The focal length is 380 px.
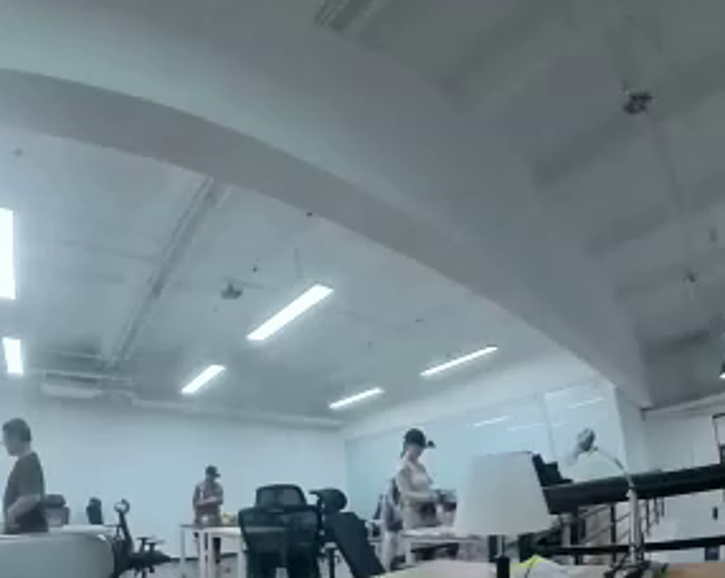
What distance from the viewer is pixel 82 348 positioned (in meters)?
4.44

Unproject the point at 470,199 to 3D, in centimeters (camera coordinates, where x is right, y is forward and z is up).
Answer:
(61.9, 239.1, 52.2)

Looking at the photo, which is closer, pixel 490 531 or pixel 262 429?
pixel 490 531

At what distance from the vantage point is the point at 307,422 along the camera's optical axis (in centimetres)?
655.9

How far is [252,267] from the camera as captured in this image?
13.916 feet

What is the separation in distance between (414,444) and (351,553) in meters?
1.58

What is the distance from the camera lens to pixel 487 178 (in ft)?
9.31

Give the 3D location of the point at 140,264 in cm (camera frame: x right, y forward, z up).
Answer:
(-215.3, 350.6, 35.7)

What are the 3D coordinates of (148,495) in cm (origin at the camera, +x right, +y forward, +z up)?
(-312.0, 452.0, -301.5)

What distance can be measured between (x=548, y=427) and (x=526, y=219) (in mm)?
3662

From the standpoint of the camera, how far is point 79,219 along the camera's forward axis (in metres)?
2.81

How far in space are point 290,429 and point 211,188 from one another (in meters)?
4.75

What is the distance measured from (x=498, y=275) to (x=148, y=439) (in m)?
5.39

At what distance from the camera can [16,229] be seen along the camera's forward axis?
2.57m

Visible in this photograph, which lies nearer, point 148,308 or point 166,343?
point 148,308

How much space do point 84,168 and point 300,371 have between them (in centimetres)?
481.6

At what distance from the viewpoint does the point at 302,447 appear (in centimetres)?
638.0

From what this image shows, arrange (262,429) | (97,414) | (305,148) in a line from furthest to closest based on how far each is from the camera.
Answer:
(262,429) → (97,414) → (305,148)

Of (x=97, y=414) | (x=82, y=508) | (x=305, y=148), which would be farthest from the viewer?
(x=97, y=414)

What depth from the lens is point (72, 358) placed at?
4.58 metres

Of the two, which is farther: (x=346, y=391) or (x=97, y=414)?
(x=346, y=391)

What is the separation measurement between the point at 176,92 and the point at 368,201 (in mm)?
826

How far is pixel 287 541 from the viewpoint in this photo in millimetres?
1861
